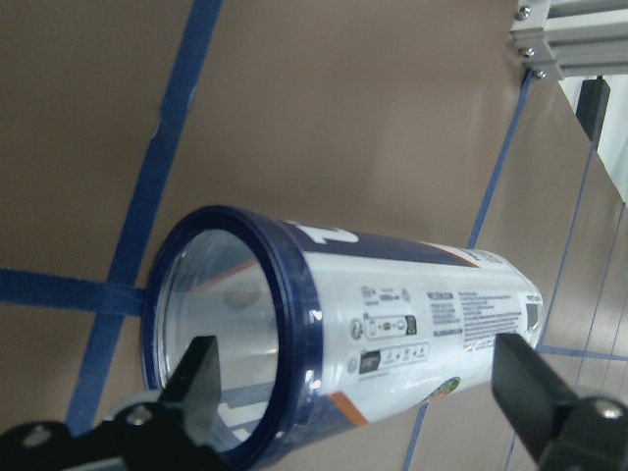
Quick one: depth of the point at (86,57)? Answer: 0.133 m
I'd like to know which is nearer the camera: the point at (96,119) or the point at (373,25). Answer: the point at (96,119)
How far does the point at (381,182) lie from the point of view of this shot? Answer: 0.245 m
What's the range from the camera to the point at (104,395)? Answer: 0.156 m
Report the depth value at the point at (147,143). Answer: 0.151 m
